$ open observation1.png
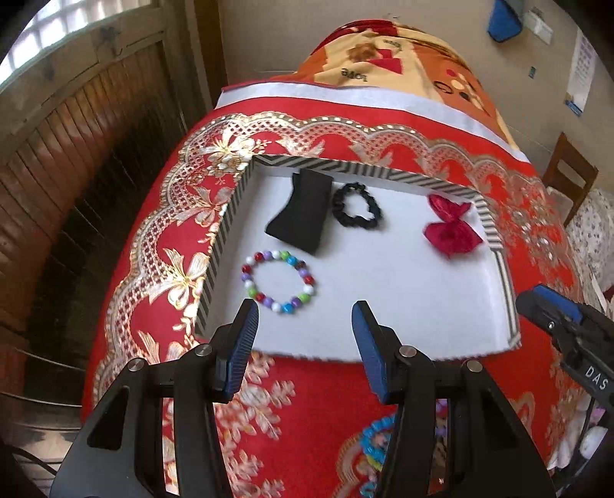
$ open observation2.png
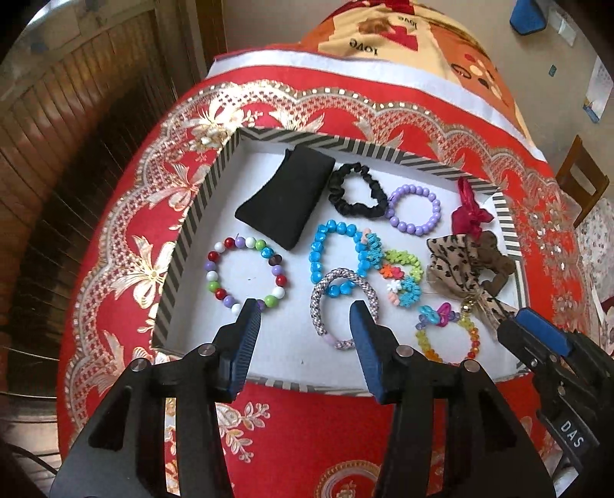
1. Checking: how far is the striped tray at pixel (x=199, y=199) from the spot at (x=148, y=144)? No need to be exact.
Around 183 millimetres, point to point.
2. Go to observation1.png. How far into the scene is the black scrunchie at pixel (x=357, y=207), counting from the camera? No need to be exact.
I'd say 282 millimetres.
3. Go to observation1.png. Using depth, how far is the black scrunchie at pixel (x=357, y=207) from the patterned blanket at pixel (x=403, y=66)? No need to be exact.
Close to 375 millimetres.
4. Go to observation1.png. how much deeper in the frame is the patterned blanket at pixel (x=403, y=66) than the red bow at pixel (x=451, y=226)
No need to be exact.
Something like 103 millimetres.
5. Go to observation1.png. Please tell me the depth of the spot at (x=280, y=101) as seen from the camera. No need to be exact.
343 millimetres or so.
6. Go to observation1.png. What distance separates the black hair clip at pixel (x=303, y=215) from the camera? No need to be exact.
Maybe 239 millimetres.
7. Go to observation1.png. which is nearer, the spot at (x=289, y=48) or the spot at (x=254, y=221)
The spot at (x=254, y=221) is in front.
